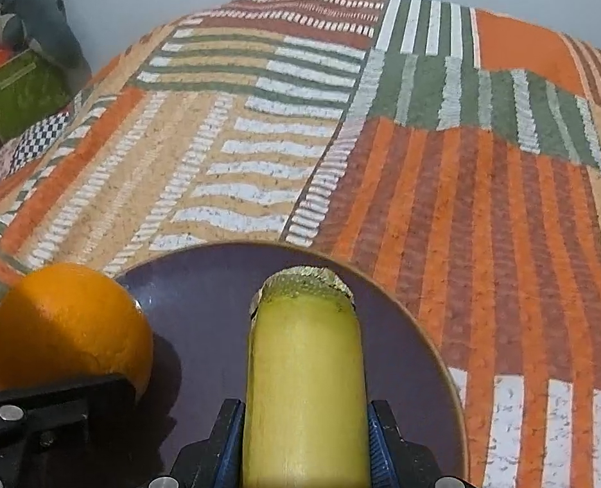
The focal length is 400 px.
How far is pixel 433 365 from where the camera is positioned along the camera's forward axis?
0.416ft

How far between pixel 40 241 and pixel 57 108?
4.656ft

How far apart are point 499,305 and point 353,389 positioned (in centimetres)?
10.0

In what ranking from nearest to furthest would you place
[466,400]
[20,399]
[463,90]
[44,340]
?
[20,399] < [44,340] < [466,400] < [463,90]

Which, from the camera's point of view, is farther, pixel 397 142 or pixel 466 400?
pixel 397 142

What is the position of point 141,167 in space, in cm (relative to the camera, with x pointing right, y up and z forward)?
(-11.6, 5.9, 27.4)

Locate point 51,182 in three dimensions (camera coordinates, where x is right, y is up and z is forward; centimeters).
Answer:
(-18.0, 5.3, 24.8)

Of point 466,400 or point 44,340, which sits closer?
point 44,340

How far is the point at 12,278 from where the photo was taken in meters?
0.203

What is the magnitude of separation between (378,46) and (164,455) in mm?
373

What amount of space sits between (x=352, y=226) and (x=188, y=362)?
108 millimetres

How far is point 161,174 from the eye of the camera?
0.269m

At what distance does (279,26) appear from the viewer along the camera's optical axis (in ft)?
1.181

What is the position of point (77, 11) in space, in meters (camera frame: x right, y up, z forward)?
(-0.792, 0.898, 1.104)

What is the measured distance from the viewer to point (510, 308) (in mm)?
163

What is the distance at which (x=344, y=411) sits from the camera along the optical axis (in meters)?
0.096

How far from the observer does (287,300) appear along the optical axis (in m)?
0.120

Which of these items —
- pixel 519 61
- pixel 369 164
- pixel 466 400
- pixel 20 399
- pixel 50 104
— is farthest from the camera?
pixel 50 104

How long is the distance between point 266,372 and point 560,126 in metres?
0.310

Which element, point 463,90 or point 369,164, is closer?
point 369,164

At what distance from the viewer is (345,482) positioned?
0.082m

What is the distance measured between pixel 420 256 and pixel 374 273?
2.7 cm

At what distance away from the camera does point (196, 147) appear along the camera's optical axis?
280 mm
